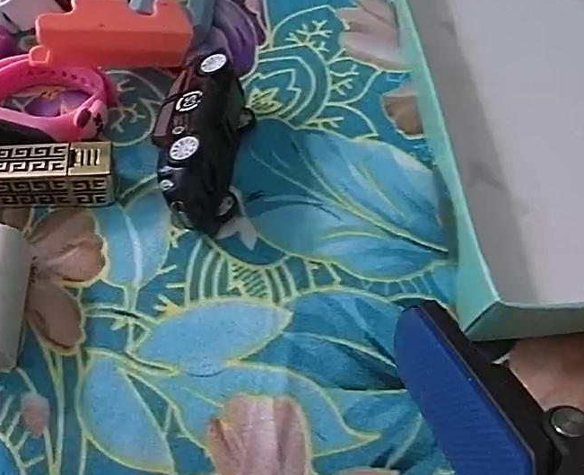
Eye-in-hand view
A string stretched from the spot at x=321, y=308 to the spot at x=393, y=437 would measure 50 mm.
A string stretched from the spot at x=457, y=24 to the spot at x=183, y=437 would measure 241 mm.
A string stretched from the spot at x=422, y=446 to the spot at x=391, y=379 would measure 25 mm.
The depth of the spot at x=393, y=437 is 166 mm.
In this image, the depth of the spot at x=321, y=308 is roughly 184 mm.
